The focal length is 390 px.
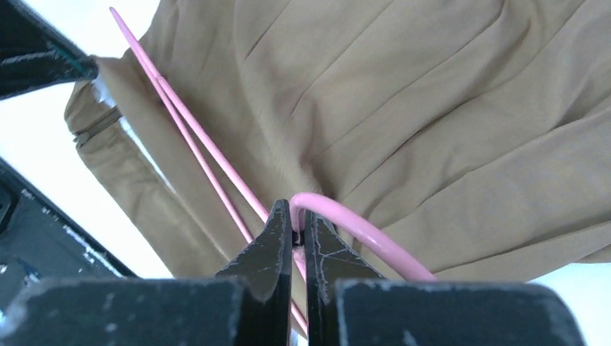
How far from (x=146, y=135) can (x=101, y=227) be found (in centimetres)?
12.8

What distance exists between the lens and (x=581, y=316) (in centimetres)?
25.8

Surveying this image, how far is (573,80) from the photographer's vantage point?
25.8 cm

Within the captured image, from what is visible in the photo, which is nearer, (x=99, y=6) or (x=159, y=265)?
(x=159, y=265)

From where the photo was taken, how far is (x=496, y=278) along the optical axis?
26.6 cm

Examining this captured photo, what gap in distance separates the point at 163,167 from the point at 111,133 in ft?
0.27

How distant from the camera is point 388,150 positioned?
28.0cm

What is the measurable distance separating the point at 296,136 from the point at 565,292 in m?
0.22

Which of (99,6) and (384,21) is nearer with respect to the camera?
(384,21)

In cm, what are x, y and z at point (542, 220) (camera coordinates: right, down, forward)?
(16.1, 3.2, 26.1)

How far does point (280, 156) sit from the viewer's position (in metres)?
0.30

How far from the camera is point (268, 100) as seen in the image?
0.31 m

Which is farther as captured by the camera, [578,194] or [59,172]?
[59,172]

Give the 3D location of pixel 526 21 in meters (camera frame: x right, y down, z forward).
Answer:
(0.147, -0.101, 0.253)

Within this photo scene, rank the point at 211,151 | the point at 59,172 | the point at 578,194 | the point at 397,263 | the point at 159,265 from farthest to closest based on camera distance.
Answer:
the point at 59,172, the point at 159,265, the point at 211,151, the point at 578,194, the point at 397,263

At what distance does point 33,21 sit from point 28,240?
0.875 ft

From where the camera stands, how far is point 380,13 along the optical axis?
0.28 meters

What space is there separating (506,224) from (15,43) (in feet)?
1.08

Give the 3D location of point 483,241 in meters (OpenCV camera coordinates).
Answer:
(0.123, 0.048, 0.268)

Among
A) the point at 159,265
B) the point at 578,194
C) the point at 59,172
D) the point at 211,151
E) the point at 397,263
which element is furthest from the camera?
the point at 59,172

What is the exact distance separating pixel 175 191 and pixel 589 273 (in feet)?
1.01

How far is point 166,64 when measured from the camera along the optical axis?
331mm

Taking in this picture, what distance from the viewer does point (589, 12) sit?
240 millimetres
